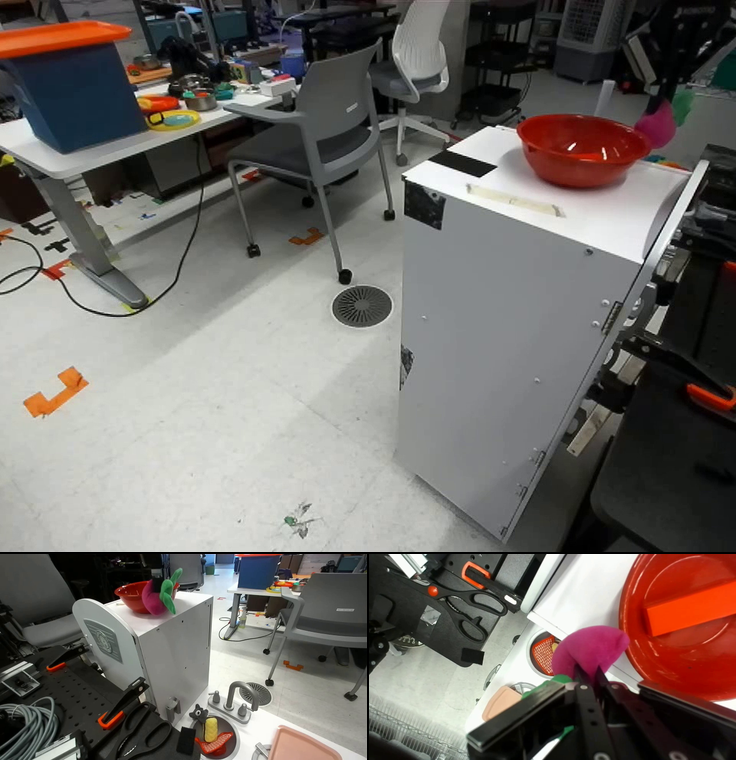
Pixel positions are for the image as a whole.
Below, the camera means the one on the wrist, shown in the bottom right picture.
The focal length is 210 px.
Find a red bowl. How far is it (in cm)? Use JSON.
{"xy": [687, 673], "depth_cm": 20.0}
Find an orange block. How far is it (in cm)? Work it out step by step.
Pixel: (690, 608)
Edge pixels: (690, 595), (698, 624)
Span in pixels = √((698 − 690)² + (624 − 595)²) = 30 px
Real span ≈ 2.7 cm
Depth = focal length × real span ÷ span in pixels = 210 × 2.7 ÷ 30 = 18.9 cm
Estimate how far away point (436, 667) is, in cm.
118.9
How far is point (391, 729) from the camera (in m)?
1.288
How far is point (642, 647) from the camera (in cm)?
20.4
